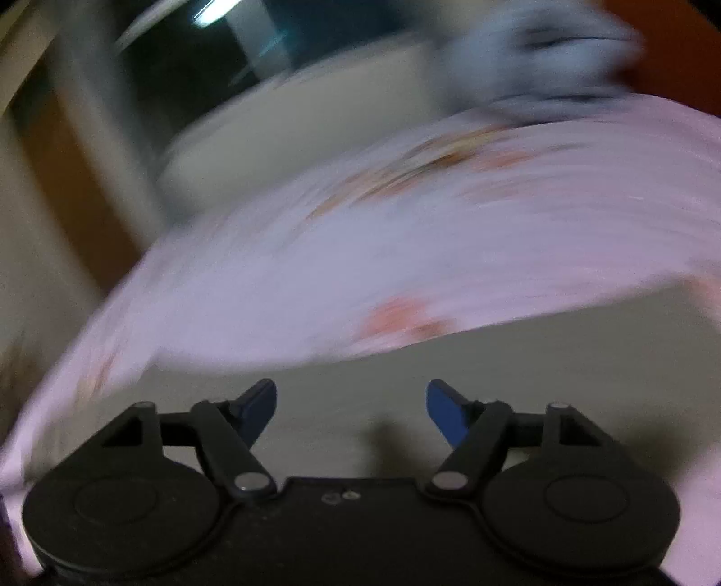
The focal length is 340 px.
How much more distant from the viewpoint is the point at column 206, row 59 than the point at column 129, row 374?
=> 33.5 inches.
How much more distant from the viewpoint is the point at column 135, row 174 than the point at column 505, row 205?
=> 42.1 inches.
How much more distant from the viewpoint is the point at column 163, row 282 than the point at column 602, row 313?
=> 25.3 inches.
Range to the point at column 402, row 117?
=> 59.8 inches.
How far is it from the point at column 402, row 117 over to the point at column 135, row 174?
=> 58.6 inches.
Give the 3D distance separating the point at column 602, row 313 and the point at column 206, row 59.
=> 80.8 inches.
What is the Euclidean distance between the point at column 129, row 374 and the point at column 163, row 282?
=> 17.1 inches.
